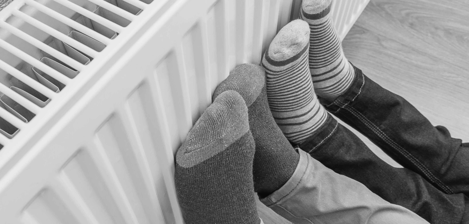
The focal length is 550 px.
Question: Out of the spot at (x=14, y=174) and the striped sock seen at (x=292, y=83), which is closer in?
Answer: spot at (x=14, y=174)

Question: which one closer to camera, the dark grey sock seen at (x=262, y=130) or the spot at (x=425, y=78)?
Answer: dark grey sock seen at (x=262, y=130)

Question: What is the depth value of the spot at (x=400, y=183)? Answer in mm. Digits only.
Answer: 1014

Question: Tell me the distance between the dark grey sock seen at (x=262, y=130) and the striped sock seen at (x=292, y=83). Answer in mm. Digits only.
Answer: 106

